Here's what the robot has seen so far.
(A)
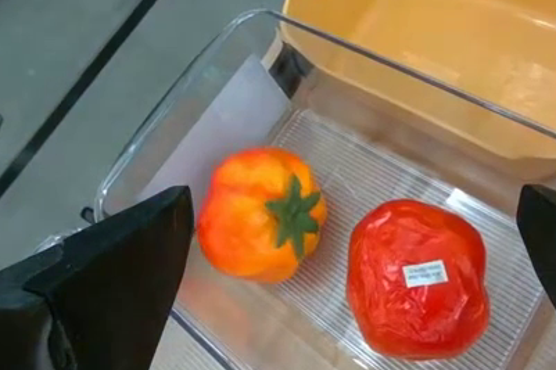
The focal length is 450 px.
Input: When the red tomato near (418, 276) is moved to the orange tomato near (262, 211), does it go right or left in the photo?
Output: left
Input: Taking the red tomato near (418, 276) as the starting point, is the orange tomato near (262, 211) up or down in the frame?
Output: up
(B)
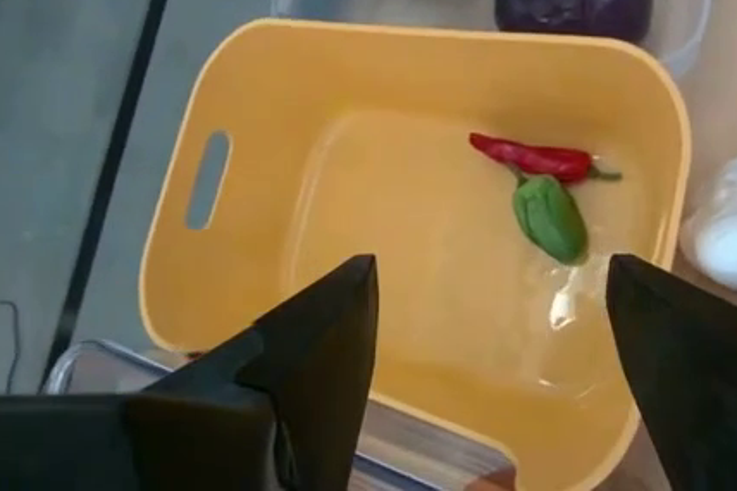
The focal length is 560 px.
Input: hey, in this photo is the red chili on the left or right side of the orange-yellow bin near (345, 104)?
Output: right
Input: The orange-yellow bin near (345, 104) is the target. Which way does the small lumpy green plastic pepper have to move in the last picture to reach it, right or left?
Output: left
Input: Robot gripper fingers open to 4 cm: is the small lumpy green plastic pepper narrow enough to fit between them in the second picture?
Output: yes
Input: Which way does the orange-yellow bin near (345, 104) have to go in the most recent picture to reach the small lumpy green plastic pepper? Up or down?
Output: down
